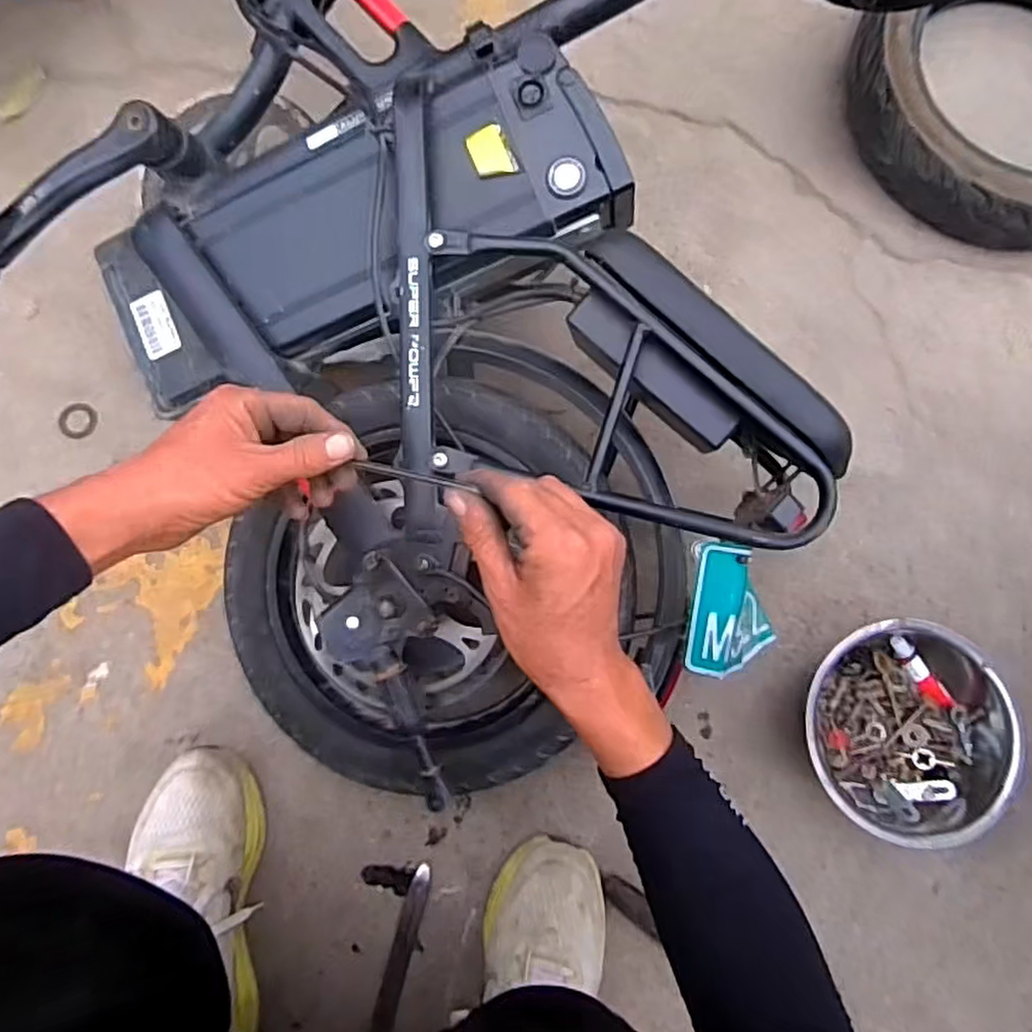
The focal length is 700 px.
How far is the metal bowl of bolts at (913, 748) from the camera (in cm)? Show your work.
Opposite edges: (913, 619), (913, 850)
Actual span ≈ 21.2 cm
Span in pixels = 850 - 619 = 231 px
Depth = focal length * actual span / span in pixels = 700 * 21.2 / 231 = 64.2 cm
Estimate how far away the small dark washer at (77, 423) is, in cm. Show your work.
Opposite edges: (57, 421), (98, 421)
Actual span ≈ 4.2 cm
Span in pixels = 98 - 57 = 41 px
Depth = focal length * actual span / span in pixels = 700 * 4.2 / 41 = 71.7 cm
